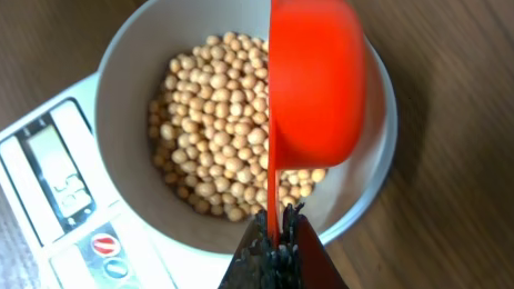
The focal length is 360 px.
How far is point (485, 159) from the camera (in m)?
0.230
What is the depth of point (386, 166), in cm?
19.5
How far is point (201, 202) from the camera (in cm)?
17.0
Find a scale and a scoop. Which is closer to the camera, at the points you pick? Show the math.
Scale: at (120, 273), depth ≈ 19.2 cm
Scoop: at (318, 47), depth ≈ 10.4 cm
Compare the depths: 10.4 < 19.2
Closer to the camera: scoop
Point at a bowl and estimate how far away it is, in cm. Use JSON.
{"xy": [217, 3], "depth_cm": 17.1}
